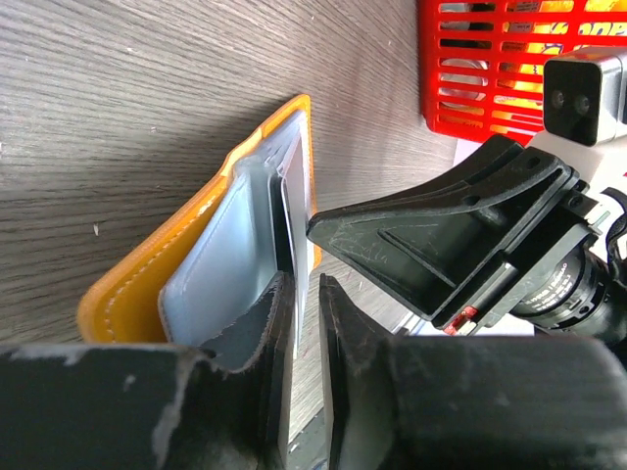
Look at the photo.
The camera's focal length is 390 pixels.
Operator: What distance separates pixel [194, 303] from pixel [22, 246], in cm? Format: JSON
Robot: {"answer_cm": 4.5}
Operator: Which one's nearer, pixel [290, 292] or pixel [263, 113]? Format: JSON
Robot: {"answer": "pixel [290, 292]"}
Operator: Report the point-to-point distance between pixel [275, 224] and pixel [263, 113]. I need it in cm. Format: JSON
Robot: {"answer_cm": 5.7}
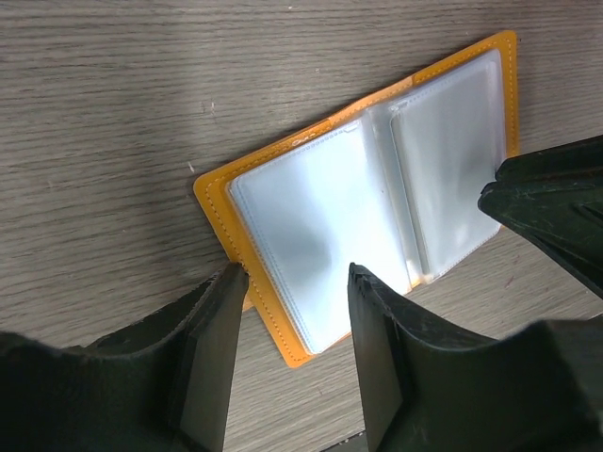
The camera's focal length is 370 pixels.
Operator: What distance separates pixel [402, 153] from pixel [203, 52], in cm? Format: JSON
Robot: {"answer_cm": 9.0}
Operator: Which one's nearer, pixel [448, 175] or pixel [204, 395]? Format: JSON
Robot: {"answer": "pixel [204, 395]"}
Operator: Report the point-to-point distance between pixel [584, 337] and pixel [277, 116]. I need it in cm. Format: JSON
Robot: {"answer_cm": 12.5}
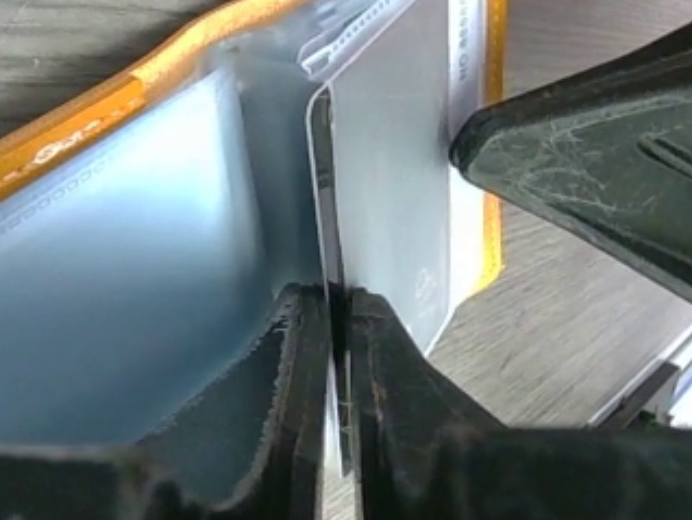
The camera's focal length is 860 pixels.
Operator: What distance separates pixel [129, 220] from pixel [418, 388], in cm? Format: JSON
Robot: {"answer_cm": 4.3}
Operator: Which one's nearer, pixel [129, 220] or pixel [562, 81]? Format: JSON
Robot: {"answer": "pixel [129, 220]"}
Operator: Report the point-to-point distance between pixel [166, 249] and pixel [118, 1]. I need it in cm. Format: JSON
Robot: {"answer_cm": 3.4}
